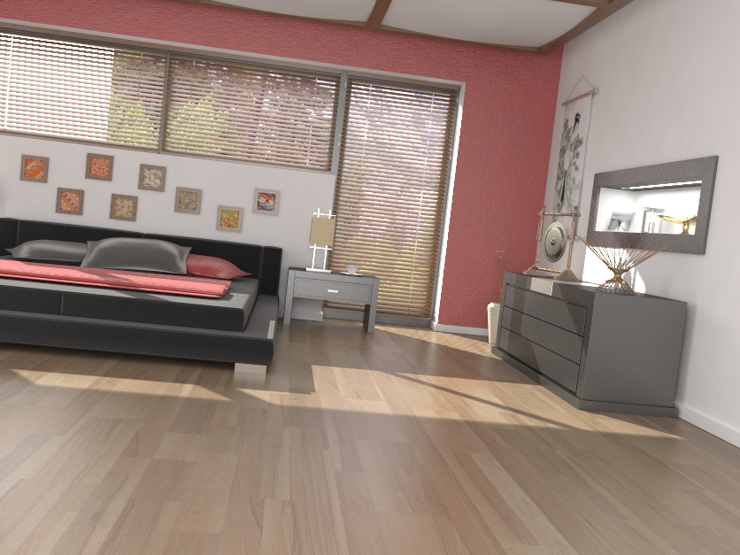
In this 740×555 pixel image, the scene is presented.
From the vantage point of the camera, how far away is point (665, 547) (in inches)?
86.6

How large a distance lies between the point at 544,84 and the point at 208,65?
111 inches

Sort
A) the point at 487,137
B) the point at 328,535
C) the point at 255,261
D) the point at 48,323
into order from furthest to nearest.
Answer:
the point at 487,137 > the point at 255,261 > the point at 48,323 > the point at 328,535

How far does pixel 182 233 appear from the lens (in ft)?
20.7

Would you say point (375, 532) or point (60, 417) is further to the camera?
point (60, 417)

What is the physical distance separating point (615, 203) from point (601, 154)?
1.19 feet

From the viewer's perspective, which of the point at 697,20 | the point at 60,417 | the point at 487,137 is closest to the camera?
the point at 60,417

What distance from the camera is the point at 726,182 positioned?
12.8ft

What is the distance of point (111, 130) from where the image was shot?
21.2 feet

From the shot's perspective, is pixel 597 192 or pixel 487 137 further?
pixel 487 137

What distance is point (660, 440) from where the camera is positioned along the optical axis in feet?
11.5

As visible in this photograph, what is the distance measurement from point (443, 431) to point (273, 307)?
241cm

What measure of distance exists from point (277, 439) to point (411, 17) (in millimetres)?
3804

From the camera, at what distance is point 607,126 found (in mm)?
5495

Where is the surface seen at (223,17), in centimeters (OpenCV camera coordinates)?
(-117, -208, 631)

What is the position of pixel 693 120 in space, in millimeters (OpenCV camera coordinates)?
(1782, -863, 4305)

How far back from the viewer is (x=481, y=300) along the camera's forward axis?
6.70 metres

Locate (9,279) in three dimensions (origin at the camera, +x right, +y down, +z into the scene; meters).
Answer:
(-1.95, 0.01, 4.27)

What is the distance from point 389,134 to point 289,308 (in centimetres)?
179

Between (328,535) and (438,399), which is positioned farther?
(438,399)

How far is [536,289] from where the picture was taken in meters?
4.91

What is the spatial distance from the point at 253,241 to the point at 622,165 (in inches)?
114

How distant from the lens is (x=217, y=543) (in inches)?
75.1
